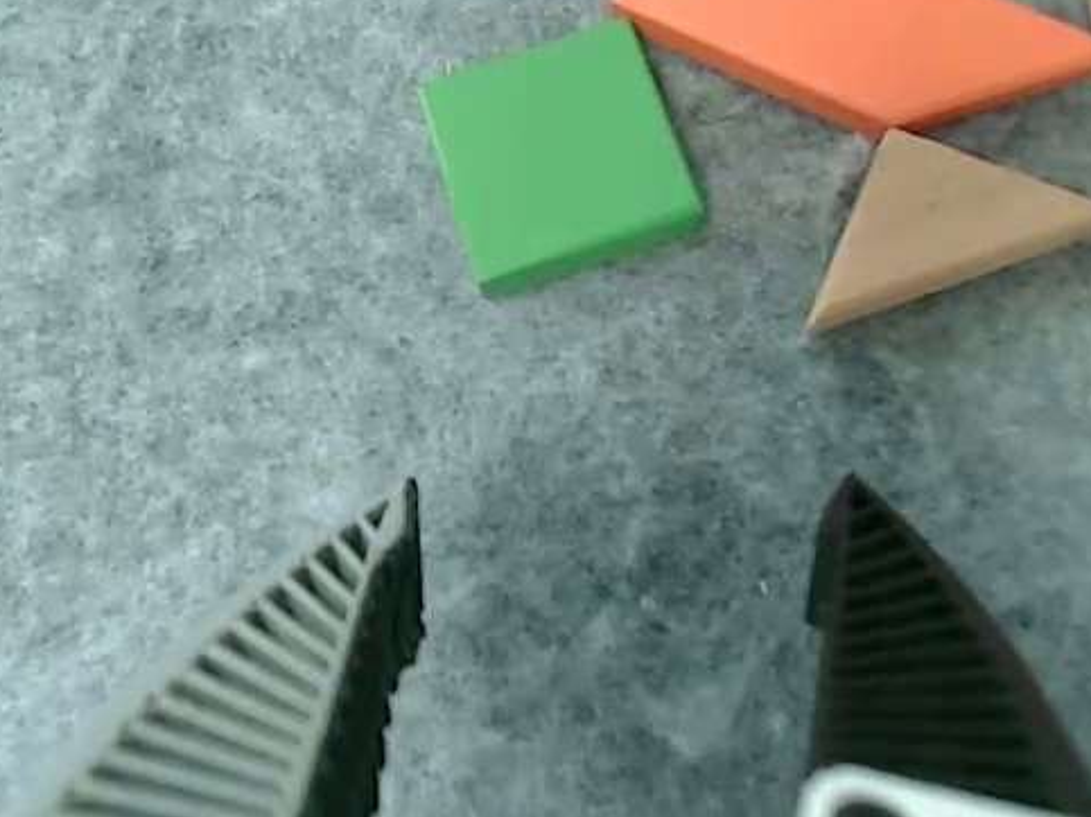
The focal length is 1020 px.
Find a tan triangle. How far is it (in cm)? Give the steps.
Location: (945, 233)
Opposite edges: (915, 135), (965, 280)
Size in the image = √((965 - 915)² + (280 - 135)²) = 153 px
Actual size ≈ 2.1 cm
Distance = focal length × actual size / size in the image = 1020 × 2.1 / 153 = 14.0 cm
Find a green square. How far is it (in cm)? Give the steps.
Location: (561, 150)
Opposite edges: (448, 192), (669, 120)
Size in the image = √((669 - 448)² + (192 - 120)²) = 232 px
Actual size ≈ 3.2 cm
Distance = focal length × actual size / size in the image = 1020 × 3.2 / 232 = 14.1 cm
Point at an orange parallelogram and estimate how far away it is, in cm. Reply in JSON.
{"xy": [866, 28], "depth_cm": 14.7}
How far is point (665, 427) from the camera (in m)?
0.140
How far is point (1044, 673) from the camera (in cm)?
12.9
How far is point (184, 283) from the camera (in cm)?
15.0
